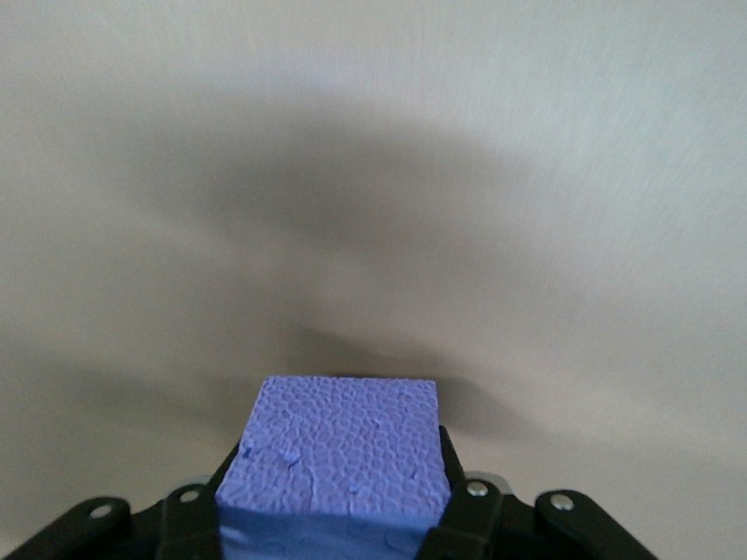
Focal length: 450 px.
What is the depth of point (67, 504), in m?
0.228
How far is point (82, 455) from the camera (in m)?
0.217
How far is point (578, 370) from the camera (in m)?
0.165
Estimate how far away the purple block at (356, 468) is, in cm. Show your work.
True span ≈ 5.6 cm
Opposite edges: (230, 467), (444, 469)
Span in pixels = √((444 - 230)² + (469 - 467)²) = 214 px
Depth = focal length · true span / span in pixels = 450 · 5.6 / 214 = 11.8 cm
